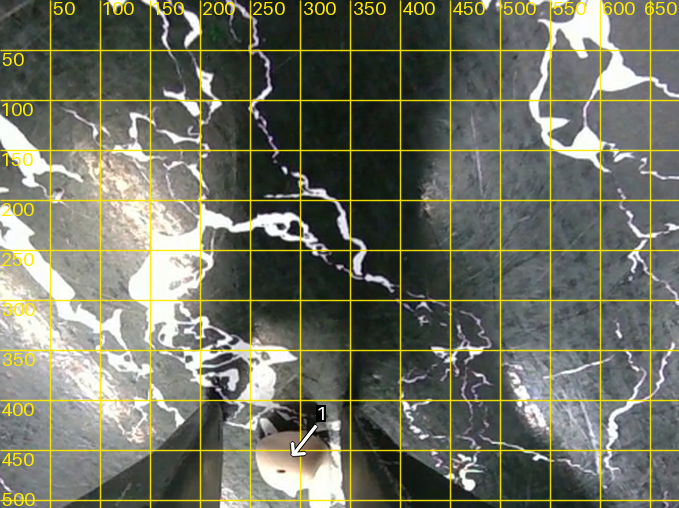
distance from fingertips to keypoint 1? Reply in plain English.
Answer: Something like 0.4 inches.
